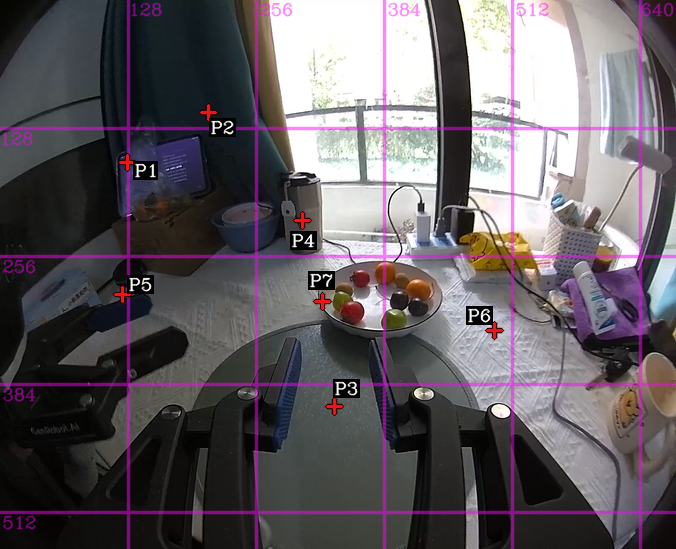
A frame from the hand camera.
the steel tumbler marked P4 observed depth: 506 millimeters
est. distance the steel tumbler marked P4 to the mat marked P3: 361 millimeters
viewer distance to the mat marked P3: 252 millimeters
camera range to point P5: 454 millimeters
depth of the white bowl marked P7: 367 millimeters
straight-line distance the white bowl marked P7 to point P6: 252 millimeters
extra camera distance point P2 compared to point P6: 198 millimeters
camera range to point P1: 435 millimeters
